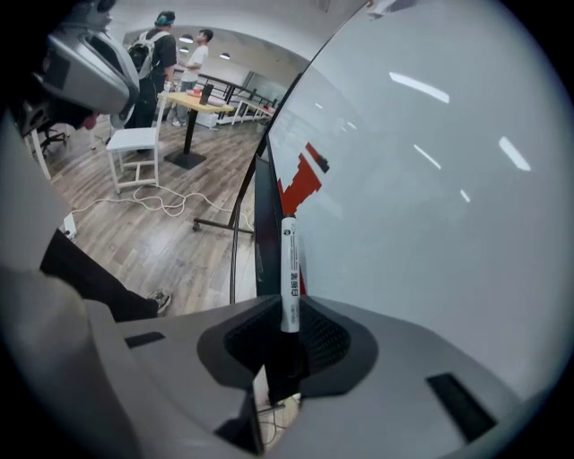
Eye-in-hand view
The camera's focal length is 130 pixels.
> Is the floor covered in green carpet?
No, it has a wood-look surface.
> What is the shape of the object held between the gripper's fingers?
It is a long, slender cylinder.
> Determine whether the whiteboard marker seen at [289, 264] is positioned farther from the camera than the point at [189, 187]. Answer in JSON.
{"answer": false}
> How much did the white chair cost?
The price of the chair cannot be determined from the photo.
